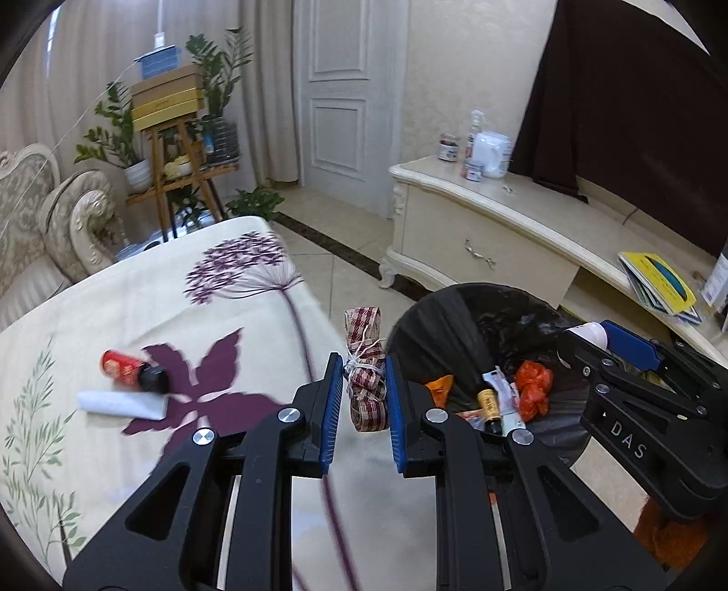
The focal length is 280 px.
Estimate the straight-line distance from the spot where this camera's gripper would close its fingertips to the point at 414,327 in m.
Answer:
0.20

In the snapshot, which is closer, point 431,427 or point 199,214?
point 431,427

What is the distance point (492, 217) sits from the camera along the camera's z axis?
71.3 cm

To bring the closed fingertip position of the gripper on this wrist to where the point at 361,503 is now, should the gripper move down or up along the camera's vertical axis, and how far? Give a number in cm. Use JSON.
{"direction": "down", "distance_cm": 7.5}

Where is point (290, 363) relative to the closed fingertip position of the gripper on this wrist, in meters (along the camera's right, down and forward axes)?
(-0.050, 0.013, 0.053)

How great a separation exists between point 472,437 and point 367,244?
1435 millimetres

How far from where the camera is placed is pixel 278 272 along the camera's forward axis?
258 millimetres

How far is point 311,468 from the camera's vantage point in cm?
6.4

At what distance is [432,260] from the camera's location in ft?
3.21

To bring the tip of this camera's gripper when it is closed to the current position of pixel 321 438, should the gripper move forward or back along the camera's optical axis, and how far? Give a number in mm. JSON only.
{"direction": "back", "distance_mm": 59}

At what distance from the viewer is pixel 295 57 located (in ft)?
4.62

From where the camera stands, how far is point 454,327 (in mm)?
350

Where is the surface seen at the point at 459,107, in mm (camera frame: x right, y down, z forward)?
(442, -875, 1049)

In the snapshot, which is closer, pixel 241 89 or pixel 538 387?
pixel 538 387

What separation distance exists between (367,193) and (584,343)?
67.73 inches

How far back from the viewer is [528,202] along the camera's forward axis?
2.346 ft

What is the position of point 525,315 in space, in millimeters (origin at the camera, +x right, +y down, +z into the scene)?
(226, 30, 351)

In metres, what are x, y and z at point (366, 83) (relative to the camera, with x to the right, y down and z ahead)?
(0.009, -1.181, 1.253)

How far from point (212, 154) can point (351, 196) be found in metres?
1.01

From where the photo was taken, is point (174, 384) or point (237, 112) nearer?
point (174, 384)

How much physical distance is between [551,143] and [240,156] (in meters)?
1.30

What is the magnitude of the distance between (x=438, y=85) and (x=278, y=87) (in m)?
1.16

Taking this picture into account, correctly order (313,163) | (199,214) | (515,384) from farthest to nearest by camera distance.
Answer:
(313,163), (199,214), (515,384)

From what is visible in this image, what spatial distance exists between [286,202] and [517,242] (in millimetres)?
1605

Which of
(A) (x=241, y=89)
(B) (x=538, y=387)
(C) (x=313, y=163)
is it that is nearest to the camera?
(B) (x=538, y=387)

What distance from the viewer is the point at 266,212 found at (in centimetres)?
124.6

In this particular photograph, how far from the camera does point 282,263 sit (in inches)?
10.55
